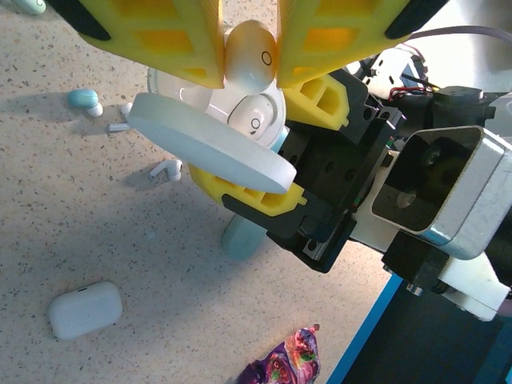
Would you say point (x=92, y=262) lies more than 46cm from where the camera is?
No
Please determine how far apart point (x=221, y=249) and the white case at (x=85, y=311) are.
15.2cm
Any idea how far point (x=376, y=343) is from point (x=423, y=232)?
62.5cm
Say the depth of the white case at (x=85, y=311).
28.8cm
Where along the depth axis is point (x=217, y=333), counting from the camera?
40.4cm
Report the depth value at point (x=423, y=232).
10.3cm
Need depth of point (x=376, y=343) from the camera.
62.1cm
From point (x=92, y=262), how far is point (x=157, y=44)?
28.5cm
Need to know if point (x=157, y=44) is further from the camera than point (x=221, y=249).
No
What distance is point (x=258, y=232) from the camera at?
36.6cm
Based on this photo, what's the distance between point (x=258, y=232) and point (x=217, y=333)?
15.2cm
